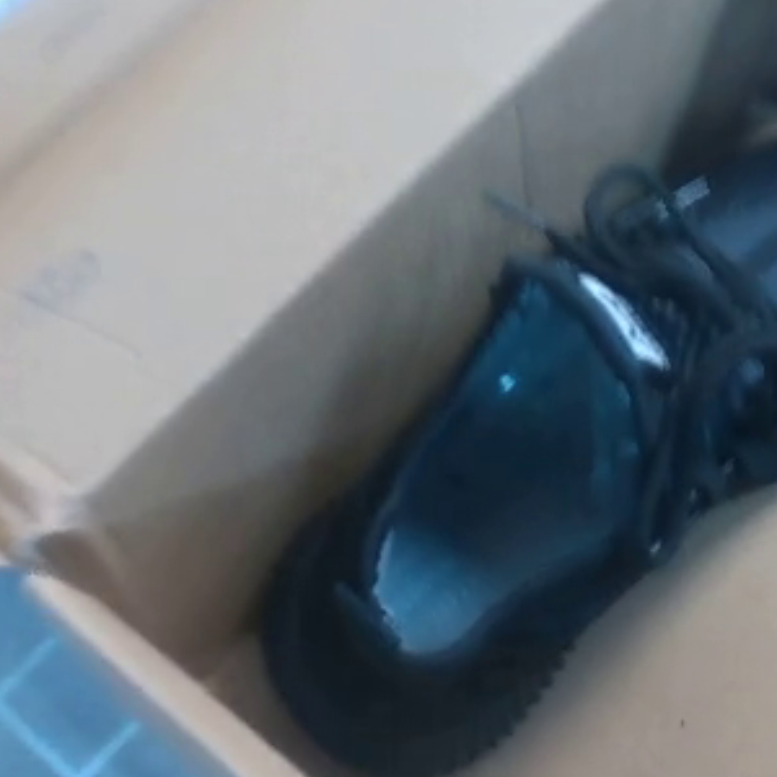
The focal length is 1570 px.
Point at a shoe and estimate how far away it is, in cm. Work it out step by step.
Pixel: (641, 423)
Edge pixels: (500, 281), (699, 516)
Size in pixels = √((699 - 500)² + (516 - 281)²) = 308 px
Real size ≈ 9.1 cm
Depth = focal length · real size / size in pixels = 1570 · 9.1 / 308 = 46.4 cm
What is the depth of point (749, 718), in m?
0.456
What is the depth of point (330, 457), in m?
0.454
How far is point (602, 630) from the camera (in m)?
0.476
